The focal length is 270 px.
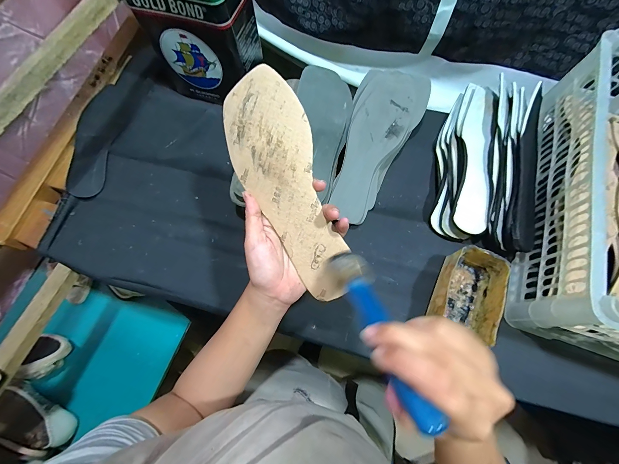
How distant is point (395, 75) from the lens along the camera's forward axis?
1.524ft

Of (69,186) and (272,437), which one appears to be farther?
(69,186)

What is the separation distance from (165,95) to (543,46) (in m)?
0.780

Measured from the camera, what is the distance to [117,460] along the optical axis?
18.9 cm

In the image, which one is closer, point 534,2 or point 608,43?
point 608,43

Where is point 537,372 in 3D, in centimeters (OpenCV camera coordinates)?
(32.3, 19.9, 38.3)

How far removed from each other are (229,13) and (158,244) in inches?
14.22

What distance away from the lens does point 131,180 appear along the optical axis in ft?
1.602

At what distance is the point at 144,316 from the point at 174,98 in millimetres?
511

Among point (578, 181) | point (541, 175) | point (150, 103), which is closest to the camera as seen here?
point (578, 181)

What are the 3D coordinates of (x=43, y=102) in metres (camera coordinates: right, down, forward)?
(-0.735, -0.356, 0.747)

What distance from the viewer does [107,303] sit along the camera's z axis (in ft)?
2.225

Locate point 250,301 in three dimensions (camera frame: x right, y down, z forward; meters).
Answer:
(-0.060, 0.071, 0.278)

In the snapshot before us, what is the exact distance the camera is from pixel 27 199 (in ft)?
1.528

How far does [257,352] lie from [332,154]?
0.300m

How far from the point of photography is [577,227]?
0.343m

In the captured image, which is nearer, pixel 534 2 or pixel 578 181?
pixel 578 181

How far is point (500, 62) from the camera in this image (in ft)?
2.003

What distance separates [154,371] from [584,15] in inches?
44.44

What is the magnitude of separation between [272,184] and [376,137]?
0.269 meters

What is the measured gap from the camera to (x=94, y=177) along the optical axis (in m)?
0.483

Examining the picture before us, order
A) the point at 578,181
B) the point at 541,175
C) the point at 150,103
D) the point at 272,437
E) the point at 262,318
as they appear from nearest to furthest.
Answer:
1. the point at 272,437
2. the point at 262,318
3. the point at 578,181
4. the point at 541,175
5. the point at 150,103

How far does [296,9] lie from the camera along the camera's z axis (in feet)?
1.907
